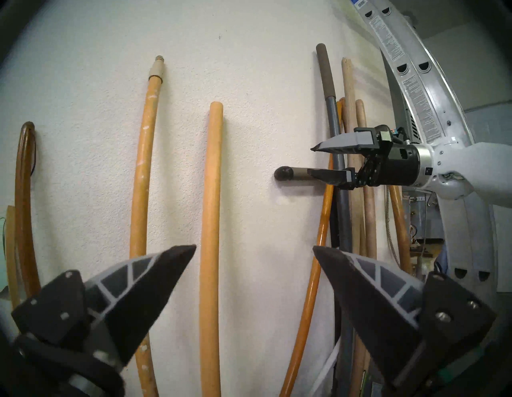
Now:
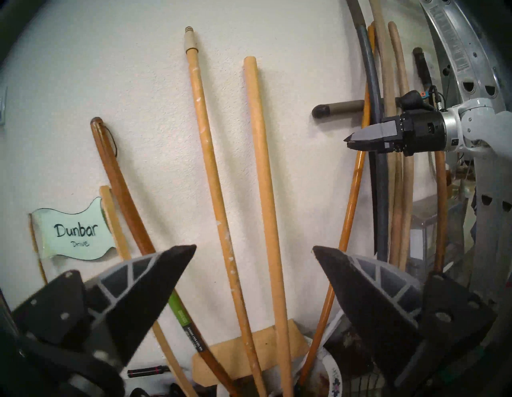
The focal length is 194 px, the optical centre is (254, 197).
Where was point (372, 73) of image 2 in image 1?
hidden
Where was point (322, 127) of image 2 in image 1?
[284, 190]
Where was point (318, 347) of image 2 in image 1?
out of view
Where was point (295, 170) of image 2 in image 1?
[250, 234]
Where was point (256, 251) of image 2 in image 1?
[189, 337]
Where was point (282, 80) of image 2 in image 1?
[248, 135]
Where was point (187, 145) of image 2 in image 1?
[121, 180]
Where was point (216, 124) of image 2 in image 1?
[163, 164]
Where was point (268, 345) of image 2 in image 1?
out of view
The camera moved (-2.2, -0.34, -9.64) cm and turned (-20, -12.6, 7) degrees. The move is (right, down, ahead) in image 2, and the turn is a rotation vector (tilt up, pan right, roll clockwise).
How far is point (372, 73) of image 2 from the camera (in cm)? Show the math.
Match in image 1: hidden, so can't triangulate
Estimated depth: about 46.9 cm
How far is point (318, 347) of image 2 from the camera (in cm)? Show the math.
Match in image 1: out of view, so can't triangulate
Estimated depth: about 52.3 cm
